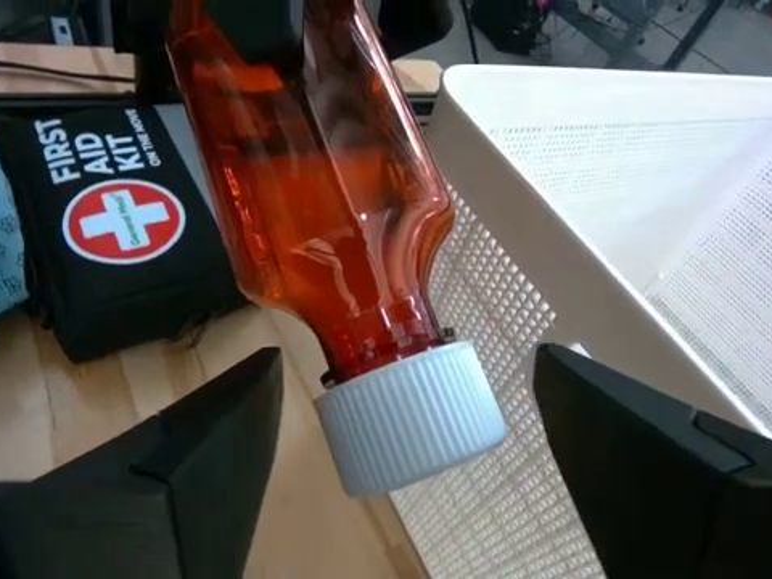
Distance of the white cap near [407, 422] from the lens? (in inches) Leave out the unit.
3.3
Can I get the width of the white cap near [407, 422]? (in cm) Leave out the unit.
1.9
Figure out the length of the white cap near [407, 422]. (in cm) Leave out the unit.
2.9
